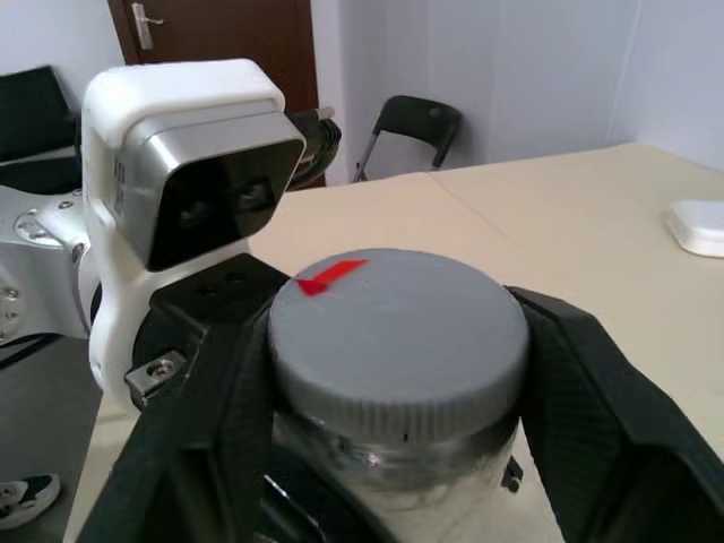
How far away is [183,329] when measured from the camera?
11.8 centimetres

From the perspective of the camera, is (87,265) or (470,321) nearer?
(470,321)

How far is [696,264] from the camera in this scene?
1.349ft

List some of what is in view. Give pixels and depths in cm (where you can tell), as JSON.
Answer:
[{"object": "black chair", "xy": [413, 119]}, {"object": "round grey lid", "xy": [398, 322], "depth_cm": 8.3}]

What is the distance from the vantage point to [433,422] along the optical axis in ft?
0.232

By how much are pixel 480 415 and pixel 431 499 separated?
0.021 meters

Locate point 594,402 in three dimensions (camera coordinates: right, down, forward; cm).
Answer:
(3.4, 1.9, 6.3)

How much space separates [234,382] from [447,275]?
49 mm

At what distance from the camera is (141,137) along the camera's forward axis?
0.090 meters

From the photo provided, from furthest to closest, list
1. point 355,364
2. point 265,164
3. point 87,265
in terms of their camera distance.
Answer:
point 87,265, point 265,164, point 355,364

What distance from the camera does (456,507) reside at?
0.087 m

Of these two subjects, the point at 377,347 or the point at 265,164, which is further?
the point at 265,164

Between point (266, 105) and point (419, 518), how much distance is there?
0.318 feet

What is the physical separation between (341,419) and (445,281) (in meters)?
0.037

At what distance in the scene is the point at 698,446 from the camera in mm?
59

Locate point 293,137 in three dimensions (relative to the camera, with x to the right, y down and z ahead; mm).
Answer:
(-15, -32, 107)

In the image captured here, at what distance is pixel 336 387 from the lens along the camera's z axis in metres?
0.073

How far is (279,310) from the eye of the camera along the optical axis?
0.087 metres
